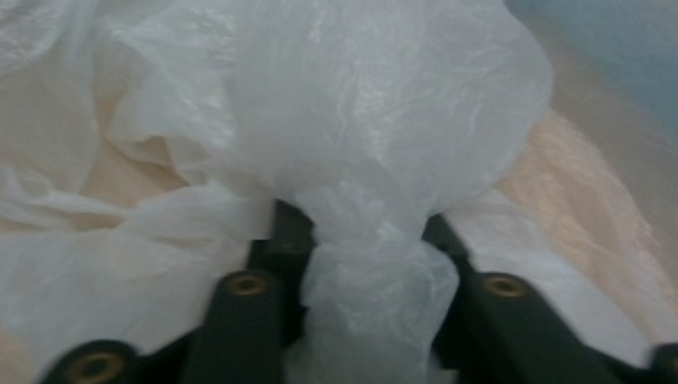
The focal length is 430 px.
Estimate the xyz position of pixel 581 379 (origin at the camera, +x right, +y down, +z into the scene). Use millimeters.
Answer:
(31, 24, 55)

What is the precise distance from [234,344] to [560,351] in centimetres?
4.5

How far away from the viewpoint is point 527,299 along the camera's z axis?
0.071 meters

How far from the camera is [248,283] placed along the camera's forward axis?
0.243ft

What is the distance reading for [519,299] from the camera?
0.233 feet

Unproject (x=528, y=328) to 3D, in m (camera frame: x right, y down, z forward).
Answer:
(0.028, 0.020, 0.064)

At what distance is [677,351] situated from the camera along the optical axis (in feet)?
0.211

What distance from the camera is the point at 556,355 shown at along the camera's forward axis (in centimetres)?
5.9

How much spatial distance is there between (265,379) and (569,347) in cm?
4.2

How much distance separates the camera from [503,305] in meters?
0.069

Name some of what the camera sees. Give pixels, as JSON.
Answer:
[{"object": "thin plastic bag", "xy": [367, 137]}]

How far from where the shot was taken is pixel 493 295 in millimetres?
72

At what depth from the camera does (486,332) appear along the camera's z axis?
0.214ft
